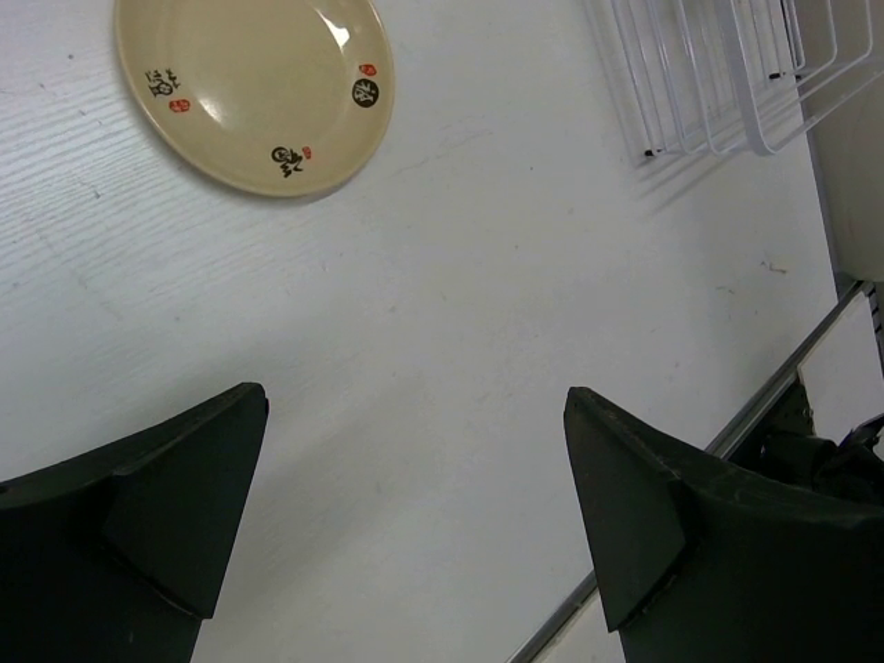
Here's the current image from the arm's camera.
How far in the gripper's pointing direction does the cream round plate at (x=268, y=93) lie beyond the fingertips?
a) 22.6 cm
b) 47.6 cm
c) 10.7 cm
a) 22.6 cm
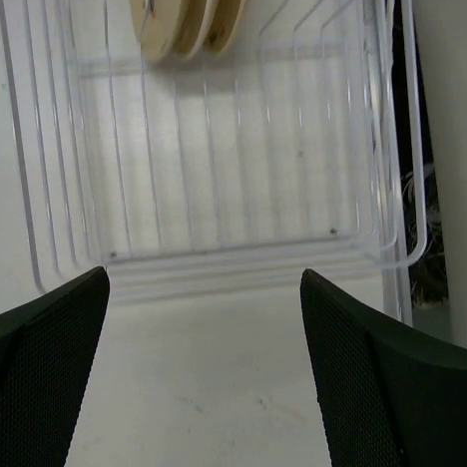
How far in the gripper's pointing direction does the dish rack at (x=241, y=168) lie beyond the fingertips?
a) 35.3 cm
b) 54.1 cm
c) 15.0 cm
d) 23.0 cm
d) 23.0 cm
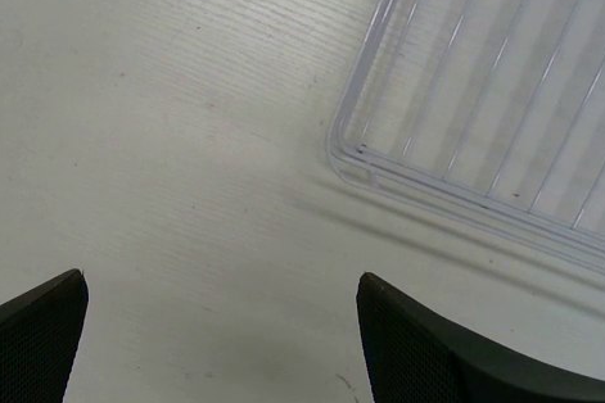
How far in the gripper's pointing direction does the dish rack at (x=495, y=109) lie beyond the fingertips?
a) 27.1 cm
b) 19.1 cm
b) 19.1 cm
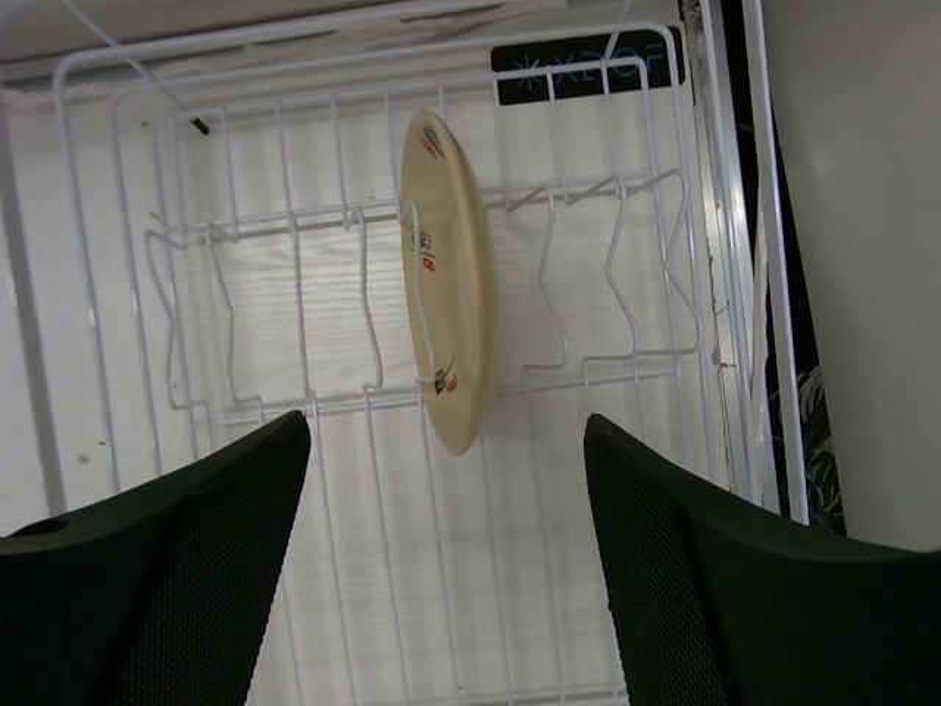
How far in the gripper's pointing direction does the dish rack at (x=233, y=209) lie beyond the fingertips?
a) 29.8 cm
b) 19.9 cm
b) 19.9 cm
